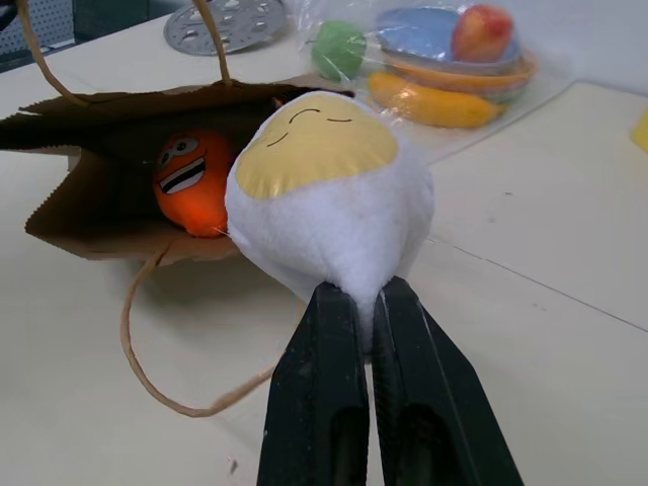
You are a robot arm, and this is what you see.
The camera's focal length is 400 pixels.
Next: the egg toy seen at x=321, y=153 or the orange carrot toy seen at x=191, y=176, which is closer to the camera? The egg toy.
Of the spot at x=485, y=72 and the spot at x=532, y=309, which lies nearer to the camera? The spot at x=532, y=309.
The spot at x=345, y=193 is how far from the camera? A rough figure will do. 10 centimeters.
Can you see whether the spot at x=414, y=74 or the spot at x=511, y=198 is farther from the camera? The spot at x=414, y=74.
Which is at less depth: the spot at x=301, y=339 or the spot at x=393, y=95? The spot at x=301, y=339.
Let me check the distance from the egg toy seen at x=321, y=153 to the spot at x=532, y=309. A rough figure will do. 26 centimeters.
